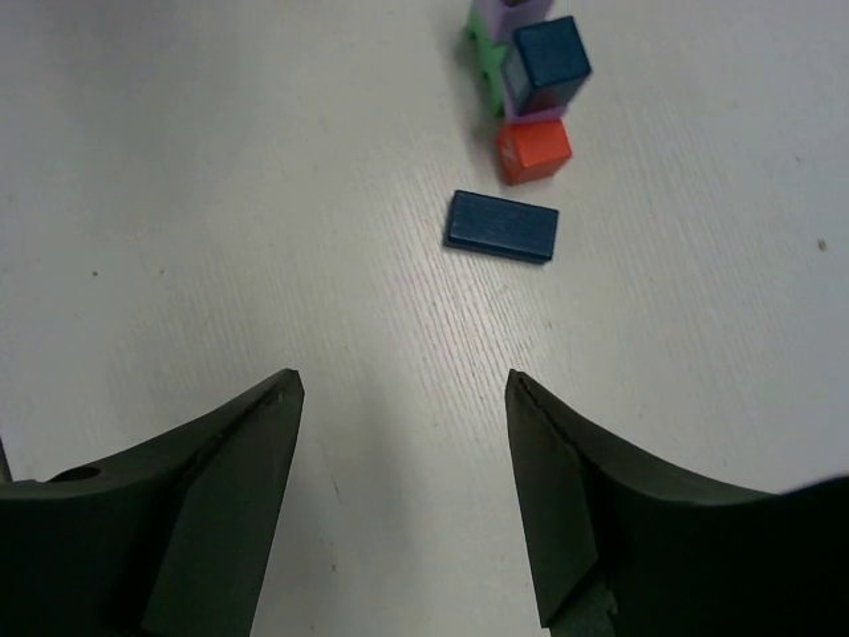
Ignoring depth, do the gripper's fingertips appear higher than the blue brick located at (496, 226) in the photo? no
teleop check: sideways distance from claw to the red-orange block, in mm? 64 millimetres right
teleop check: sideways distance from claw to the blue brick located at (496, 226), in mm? 45 millimetres right
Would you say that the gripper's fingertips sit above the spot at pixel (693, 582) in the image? yes
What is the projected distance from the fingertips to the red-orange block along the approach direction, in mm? 165 millimetres
